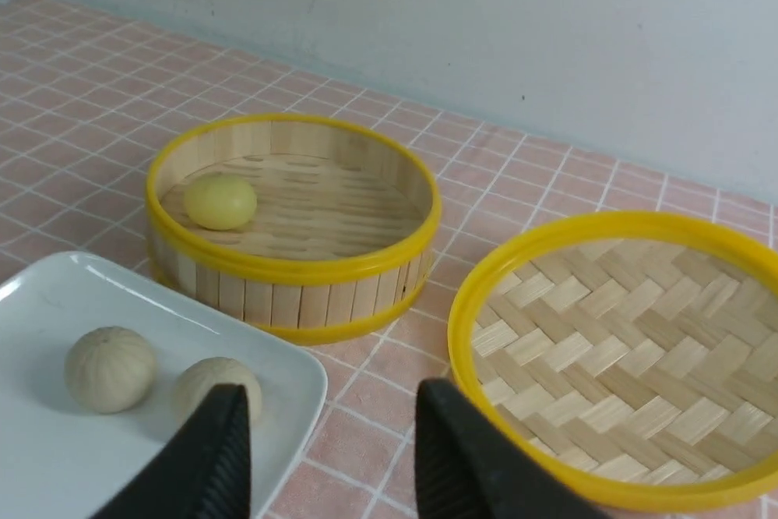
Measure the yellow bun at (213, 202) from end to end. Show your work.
Actual size ≈ 5.4 cm
Edges: (184, 202), (256, 202)
Apparent size = 256 − 184 = 72 px
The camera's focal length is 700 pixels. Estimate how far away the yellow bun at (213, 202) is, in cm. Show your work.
Distance from the camera = focal length × actual size ÷ apparent size = 700 × 5.4 ÷ 72 = 52.5 cm
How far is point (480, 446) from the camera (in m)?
0.092
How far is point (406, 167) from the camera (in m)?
0.582
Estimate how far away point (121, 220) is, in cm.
58.7
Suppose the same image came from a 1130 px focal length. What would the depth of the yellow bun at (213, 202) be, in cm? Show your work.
Distance from the camera = focal length × actual size ÷ apparent size = 1130 × 5.4 ÷ 72 = 84.8 cm
